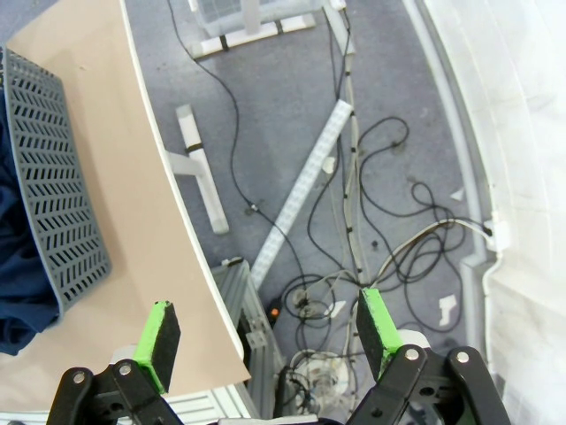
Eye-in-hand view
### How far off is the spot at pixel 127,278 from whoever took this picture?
About 36.0 centimeters from the camera.

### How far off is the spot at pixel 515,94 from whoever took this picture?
About 81.8 centimeters from the camera.

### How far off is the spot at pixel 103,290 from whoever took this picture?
About 36.1 centimeters from the camera.

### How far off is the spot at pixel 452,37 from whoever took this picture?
About 101.3 centimeters from the camera.

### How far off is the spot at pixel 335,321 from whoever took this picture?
About 129.1 centimeters from the camera.

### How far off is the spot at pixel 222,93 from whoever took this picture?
About 117.1 centimeters from the camera.

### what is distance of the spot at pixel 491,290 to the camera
Its depth is about 115.3 centimeters.

